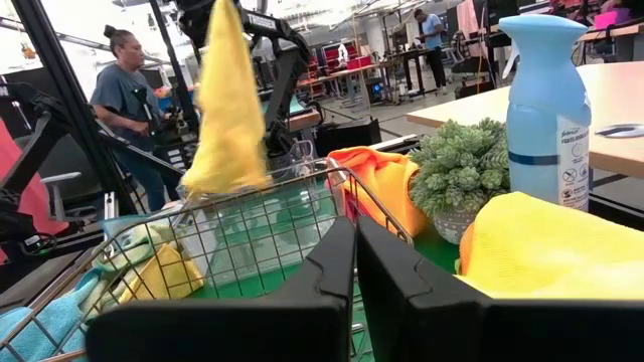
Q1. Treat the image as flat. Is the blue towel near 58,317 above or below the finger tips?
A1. below

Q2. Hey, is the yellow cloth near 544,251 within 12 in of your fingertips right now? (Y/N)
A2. Y

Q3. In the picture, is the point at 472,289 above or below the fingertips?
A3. below

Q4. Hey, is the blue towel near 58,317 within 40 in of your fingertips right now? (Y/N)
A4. Y

